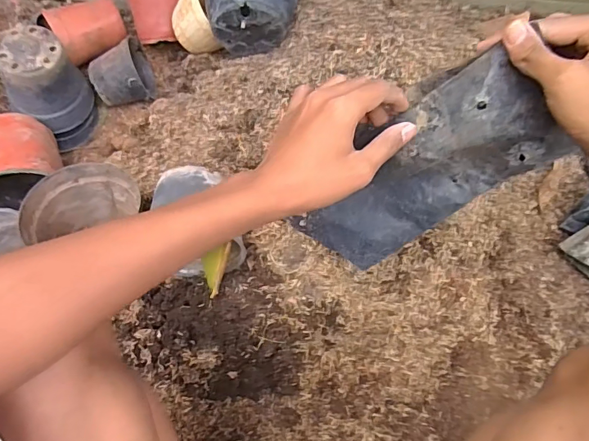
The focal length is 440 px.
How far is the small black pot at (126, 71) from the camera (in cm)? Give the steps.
Endpoints: (120, 42), (152, 100)
Real span ~ 10.4 cm
Span in the image = sqrt((152 - 120)**2 + (100 - 42)**2) = 66 px
Depth = focal length * real span / span in the image = 440 * 10.4 / 66 = 69.3 cm
